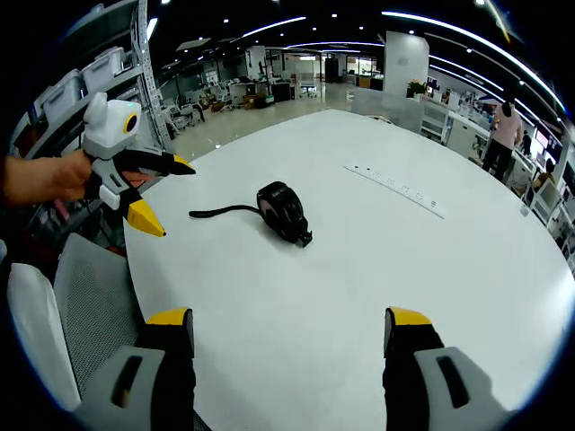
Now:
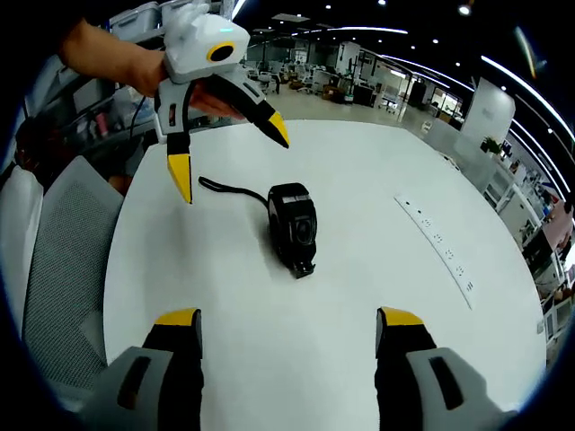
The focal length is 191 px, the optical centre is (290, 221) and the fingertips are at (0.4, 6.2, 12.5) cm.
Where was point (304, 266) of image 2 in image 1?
[304, 236]
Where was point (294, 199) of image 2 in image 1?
[279, 192]
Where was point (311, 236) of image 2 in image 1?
[300, 212]
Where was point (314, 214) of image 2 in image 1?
[296, 196]
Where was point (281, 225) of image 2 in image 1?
[278, 214]
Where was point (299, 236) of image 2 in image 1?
[293, 215]
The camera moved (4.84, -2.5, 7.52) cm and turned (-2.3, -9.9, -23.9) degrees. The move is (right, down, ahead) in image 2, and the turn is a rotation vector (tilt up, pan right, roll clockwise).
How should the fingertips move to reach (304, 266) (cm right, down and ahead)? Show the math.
In image 1: (304, 236)
Lens distortion: small
Without the rotation = (304, 236) rotated by (2.3, 9.9, 23.9) degrees = (331, 240)
Shift in x = 331 − 304 = 27 px
Pixels from centre = 331 − 290 = 41 px
Depth = (focal length × move right − pixels from centre × move ahead) ÷ shift = (191 × 4.84 − 41 × 7.52) ÷ 27 = (924.44 − 308.32) ÷ 27 = 616.12 ÷ 27 = 22.8 cm
Right of the camera = (x − centre x) × depth ÷ focal length = (304 − 290) × 22.8 ÷ 191 = 1.7 cm
Down from the camera = (y − centre y) × depth ÷ focal length = (266 − 221) × 22.8 ÷ 191 = 5.4 cm
Offset = (right, down, depth) − fingertips = (1.7, 5.4, 22.8) − (0.4, 6.2, 12.5) = (1.3, -0.8, 10.3) cm
Would the fingertips close on that exact spot? no
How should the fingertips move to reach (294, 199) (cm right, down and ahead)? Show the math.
In image 1: (279, 192)
Lens distortion: small
Without the rotation = (279, 192) rotated by (2.3, 9.9, 23.9) degrees = (326, 189)
Shift in x = 326 − 294 = 32 px
Pixels from centre = 326 − 290 = 36 px
Depth = (focal length × move right − pixels from centre × move ahead) ÷ shift = (191 × 4.84 − 36 × 7.52) ÷ 32 = (924.44 − 270.72) ÷ 32 = 653.72 ÷ 32 = 20.4 cm
Right of the camera = (x − centre x) × depth ÷ focal length = (294 − 290) × 20.4 ÷ 191 = 0.4 cm
Down from the camera = (y − centre y) × depth ÷ focal length = (199 − 221) × 20.4 ÷ 191 = -2.3 cm
Offset = (right, down, depth) − fingertips = (0.4, -2.3, 20.4) − (0.4, 6.2, 12.5) = (0.0, -8.5, 7.9) cm
Would the fingertips close on that exact spot? no
